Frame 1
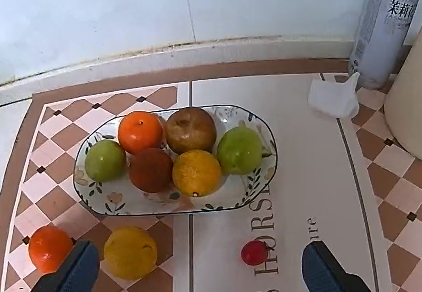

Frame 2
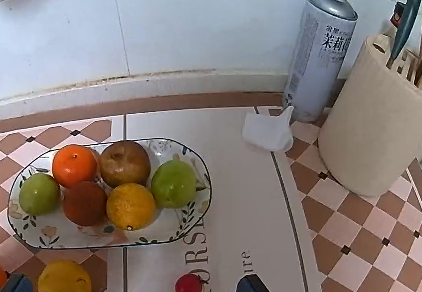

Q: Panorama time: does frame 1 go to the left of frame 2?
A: yes
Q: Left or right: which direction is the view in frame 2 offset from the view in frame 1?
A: right
